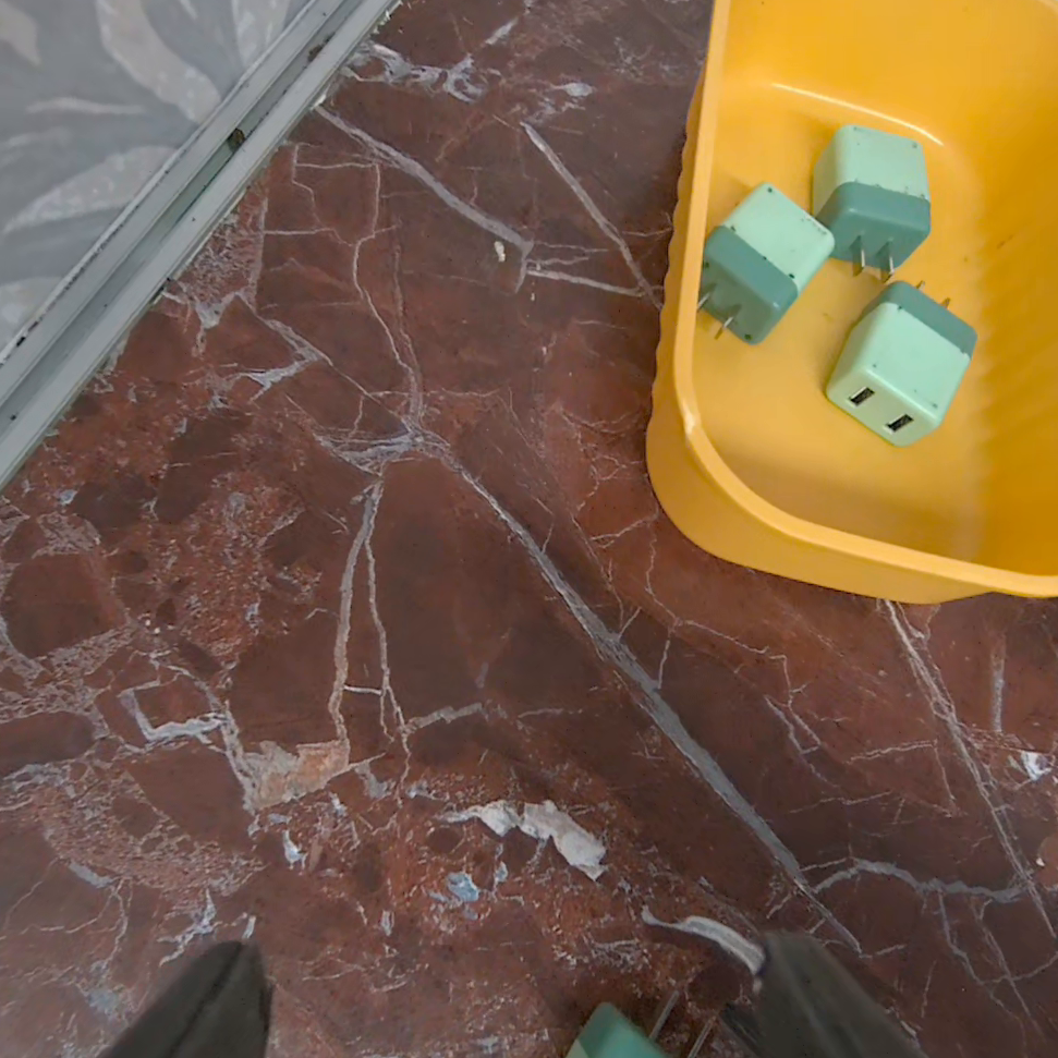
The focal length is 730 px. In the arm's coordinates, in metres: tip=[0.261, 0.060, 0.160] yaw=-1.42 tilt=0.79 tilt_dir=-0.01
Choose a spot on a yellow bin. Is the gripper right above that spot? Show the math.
Yellow bin: pixel (865, 27)
Where the gripper would land: (439, 877)
Offset right in the image ≈ 0.172 m
Offset up in the image ≈ 0.317 m
Image right, in the arm's axes = (cos(yaw), sin(yaw)) = (cos(-1.42), sin(-1.42)) = (0.150, -0.989)
Image up, in the arm's axes = (-sin(yaw), cos(yaw)) = (0.989, 0.150)
Move = offset right * image right + offset up * image up = 0.172 * (0.150, -0.989) + 0.317 * (0.989, 0.150) = (0.339, -0.123) m
New position = tip + move = (0.261, 0.060) + (0.339, -0.123) = (0.600, -0.063) m
Distance to move = sqrt(0.339^2 + (-0.123)^2) = 0.361 m
Lined up (within 0.02 m)? 0.361 >= 0.02, so no
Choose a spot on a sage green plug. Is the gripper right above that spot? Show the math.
Sage green plug: pixel (901, 363)
Where the gripper would land: (439, 877)
Offset right in the image ≈ 0.170 m
Offset up in the image ≈ 0.170 m
Image right, in the arm's axes = (cos(yaw), sin(yaw)) = (cos(-1.42), sin(-1.42)) = (0.150, -0.989)
Image up, in the arm's axes = (-sin(yaw), cos(yaw)) = (0.989, 0.150)
Move = offset right * image right + offset up * image up = 0.170 * (0.150, -0.989) + 0.170 * (0.989, 0.150) = (0.194, -0.143) m
New position = tip + move = (0.261, 0.060) + (0.194, -0.143) = (0.455, -0.083) m
Distance to move = sqrt(0.194^2 + (-0.143)^2) = 0.241 m
Lined up (within 0.02 m)? 0.241 >= 0.02, so no
